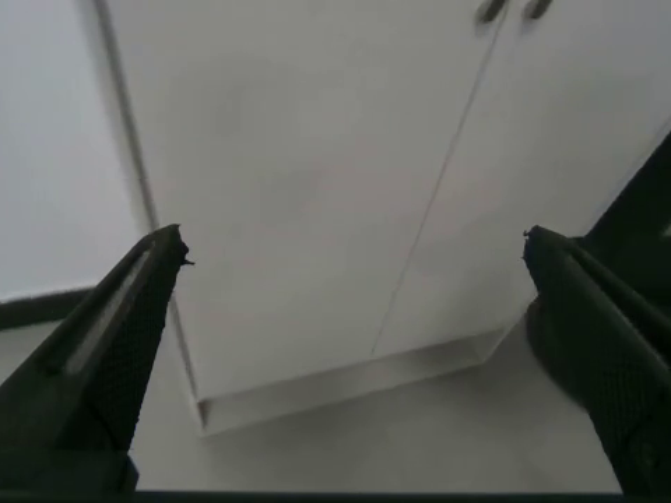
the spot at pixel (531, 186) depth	38.0 centimeters
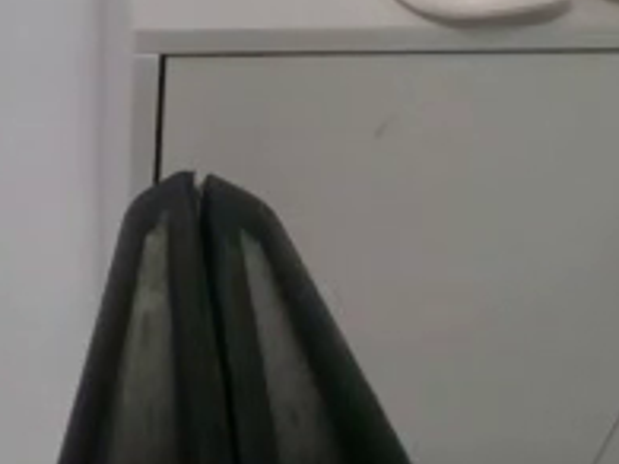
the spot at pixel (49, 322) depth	74.6 centimeters
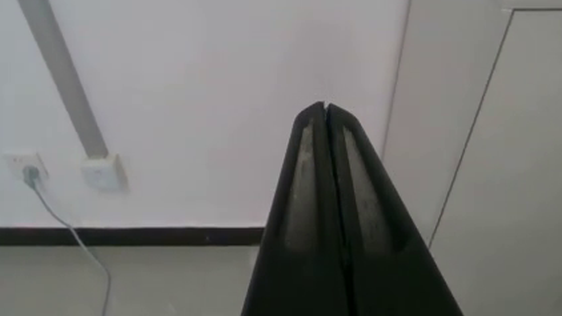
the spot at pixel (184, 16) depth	59.3 centimeters
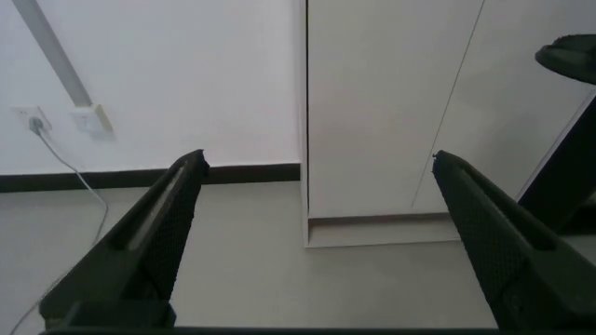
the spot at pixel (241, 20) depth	60.9 centimeters
